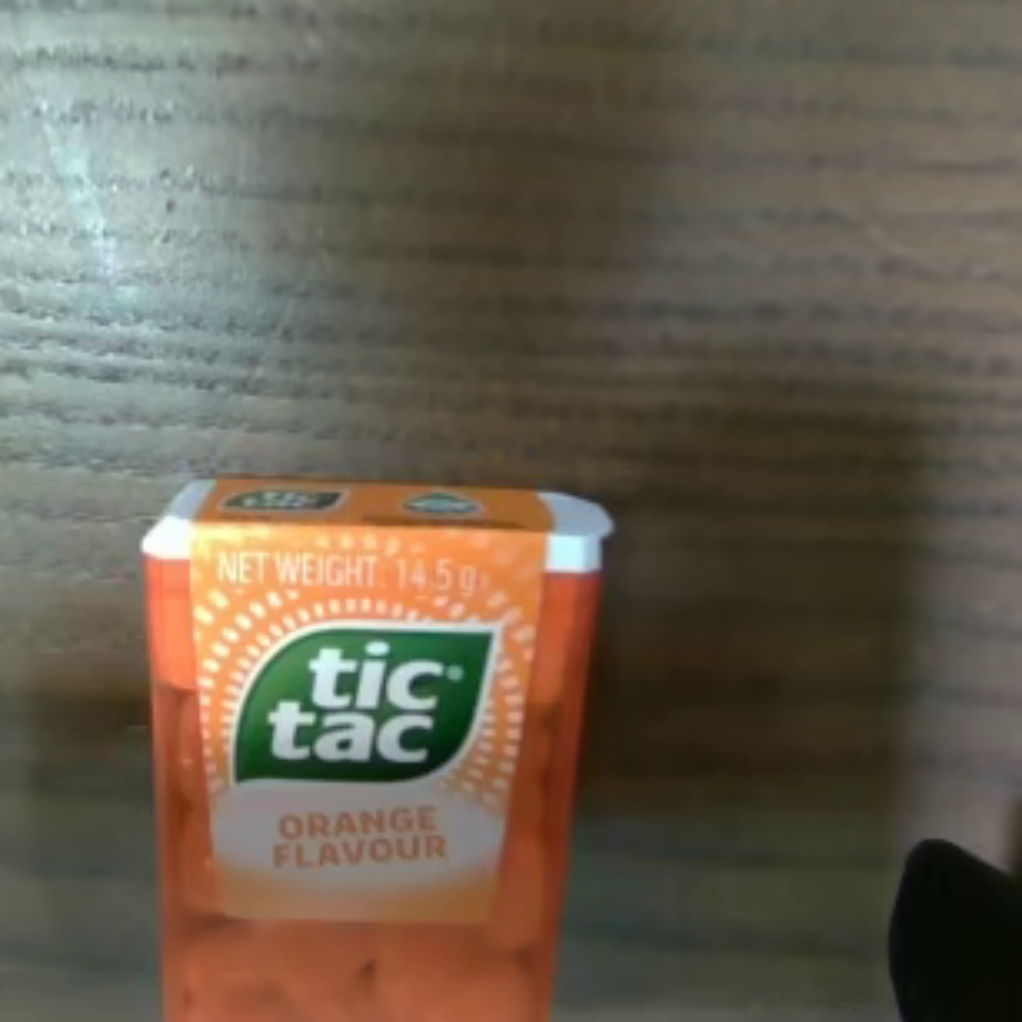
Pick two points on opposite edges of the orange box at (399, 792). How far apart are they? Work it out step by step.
True size ≈ 3.4 cm
Edge pixels: (158, 792), (570, 792)
Apparent size = 570 - 158 = 412 px
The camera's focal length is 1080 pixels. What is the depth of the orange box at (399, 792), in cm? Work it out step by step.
Depth = focal length × true size / apparent size = 1080 × 3.4 / 412 = 8.9 cm
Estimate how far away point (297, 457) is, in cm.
10.2
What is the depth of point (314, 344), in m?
0.100
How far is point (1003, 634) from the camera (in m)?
0.109
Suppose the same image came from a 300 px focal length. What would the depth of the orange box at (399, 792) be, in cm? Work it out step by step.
Depth = focal length × true size / apparent size = 300 × 3.4 / 412 = 2.5 cm
